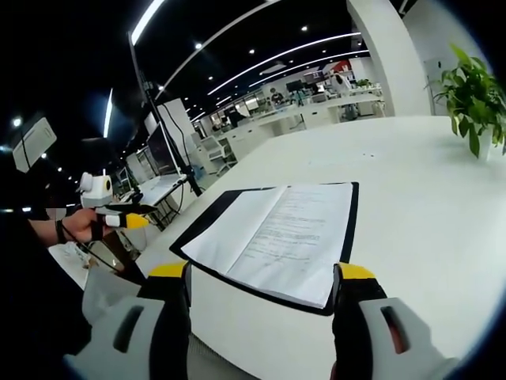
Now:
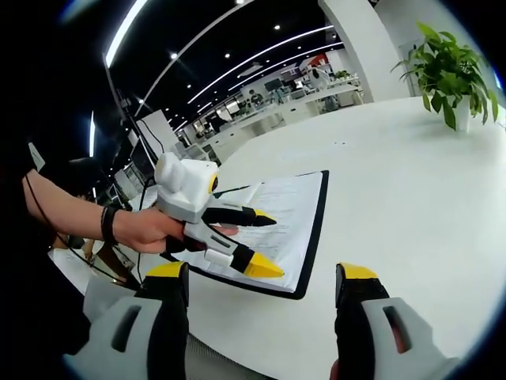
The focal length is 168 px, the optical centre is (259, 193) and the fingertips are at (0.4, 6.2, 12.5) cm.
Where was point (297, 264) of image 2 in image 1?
[328, 280]
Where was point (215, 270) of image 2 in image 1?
[236, 276]
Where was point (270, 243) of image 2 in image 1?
[300, 254]
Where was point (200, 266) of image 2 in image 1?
[217, 269]
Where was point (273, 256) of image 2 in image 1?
[304, 269]
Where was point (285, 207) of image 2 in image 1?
[315, 217]
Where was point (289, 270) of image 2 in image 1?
[321, 286]
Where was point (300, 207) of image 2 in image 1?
[330, 218]
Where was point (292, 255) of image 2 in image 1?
[323, 270]
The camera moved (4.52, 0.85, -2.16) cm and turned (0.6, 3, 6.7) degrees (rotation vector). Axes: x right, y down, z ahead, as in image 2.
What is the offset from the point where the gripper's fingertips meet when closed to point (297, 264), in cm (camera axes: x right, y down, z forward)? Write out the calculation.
Match in image 1: (328, 280)
Lens distortion: too large to triangulate
Estimated depth ~ 22.5 cm
Right of the camera ~ 5.6 cm
Down from the camera ~ 10.4 cm
From the fingertips = (right, down, depth) - fingertips = (5.6, 10.4, 22.5) - (0.4, 6.2, 12.5) = (5.2, 4.2, 10.0) cm
Between the fingers? no
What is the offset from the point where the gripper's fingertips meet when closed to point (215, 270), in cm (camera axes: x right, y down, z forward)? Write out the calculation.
Match in image 1: (236, 276)
Lens distortion: too large to triangulate
Estimated depth ~ 29.0 cm
Right of the camera ~ -8.4 cm
Down from the camera ~ 14.7 cm
From the fingertips = (right, down, depth) - fingertips = (-8.4, 14.7, 29.0) - (0.4, 6.2, 12.5) = (-8.8, 8.5, 16.5) cm
Between the fingers? no
